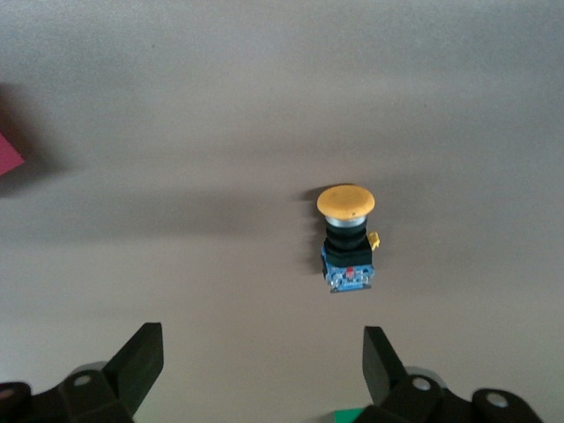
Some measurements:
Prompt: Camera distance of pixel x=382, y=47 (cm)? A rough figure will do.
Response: 20 centimetres

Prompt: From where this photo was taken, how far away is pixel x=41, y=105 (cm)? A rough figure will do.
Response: 21 centimetres

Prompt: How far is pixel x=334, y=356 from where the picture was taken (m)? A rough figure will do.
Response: 0.34 metres

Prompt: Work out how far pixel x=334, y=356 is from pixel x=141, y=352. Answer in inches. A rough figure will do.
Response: 10 inches

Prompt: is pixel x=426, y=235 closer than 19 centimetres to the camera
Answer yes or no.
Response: no

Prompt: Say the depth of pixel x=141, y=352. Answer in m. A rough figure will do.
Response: 0.13 metres

